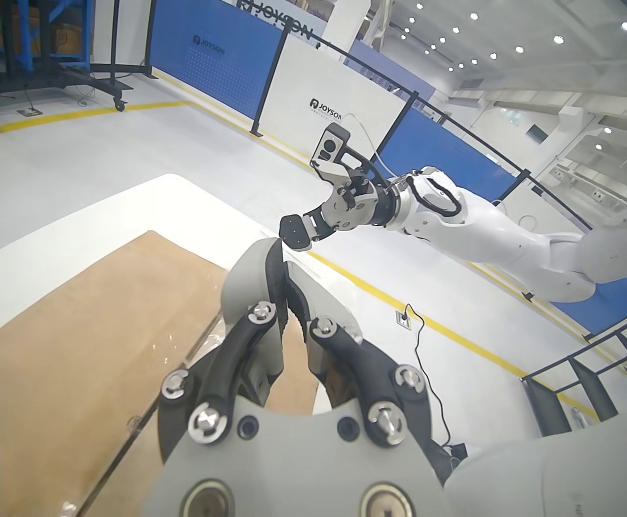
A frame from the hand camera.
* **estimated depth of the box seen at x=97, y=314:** 0.2 m.
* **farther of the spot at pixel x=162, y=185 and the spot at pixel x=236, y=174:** The spot at pixel x=236, y=174.
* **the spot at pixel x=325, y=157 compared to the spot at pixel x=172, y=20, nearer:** The spot at pixel x=325, y=157.
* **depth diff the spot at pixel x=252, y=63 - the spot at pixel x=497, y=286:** -0.4 m.
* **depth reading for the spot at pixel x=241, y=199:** 1.8 m.
